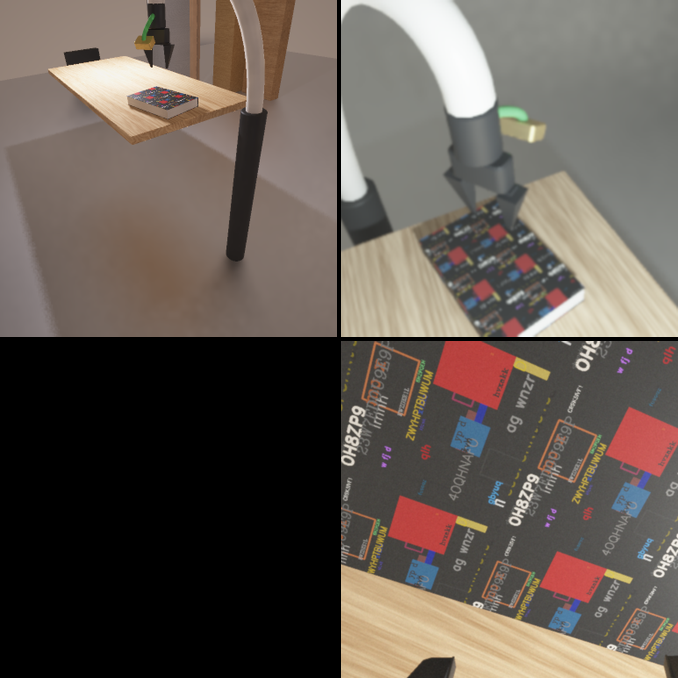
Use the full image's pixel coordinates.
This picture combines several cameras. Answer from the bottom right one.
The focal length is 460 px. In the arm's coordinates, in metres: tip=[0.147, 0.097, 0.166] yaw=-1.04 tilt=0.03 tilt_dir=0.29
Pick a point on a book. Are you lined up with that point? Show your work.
Book: at (553, 478)
Going straight down, the gripper lands at: (558, 489)
Offset right in the image ≈ -0.002 m
Offset up in the image ≈ 0.006 m
Image right, in the arm's axes = (cos(yaw), sin(yaw)) = (cos(-1.04), sin(-1.04)) = (0.506, -0.862)
Image up, in the arm's axes = (-sin(yaw), cos(yaw)) = (0.862, 0.506)
Move = offset right * image right + offset up * image up = -0.002 * (0.506, -0.862) + 0.006 * (0.862, 0.506) = (0.004, 0.005) m
New position = tip + move = (0.147, 0.097) + (0.004, 0.005) = (0.151, 0.102) m
Distance to move = sqrt(0.004^2 + 0.005^2) = 0.006 m
Lined up (within 0.02 m)? 0.006 < 0.02, so yes
